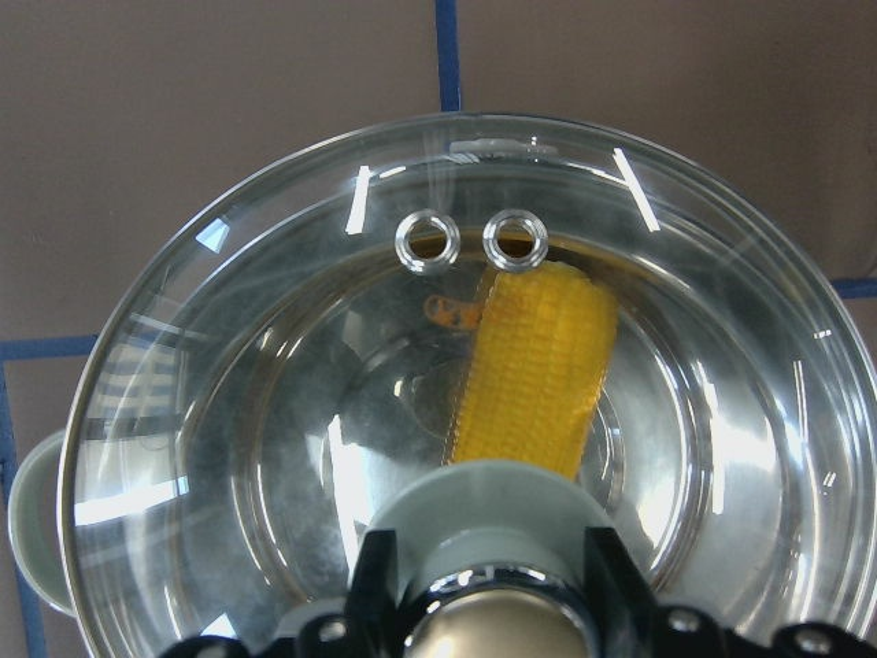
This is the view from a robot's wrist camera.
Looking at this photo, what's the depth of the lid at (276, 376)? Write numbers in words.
two hundred forty-two millimetres
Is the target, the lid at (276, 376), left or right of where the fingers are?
left
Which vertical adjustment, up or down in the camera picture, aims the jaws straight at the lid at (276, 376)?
up
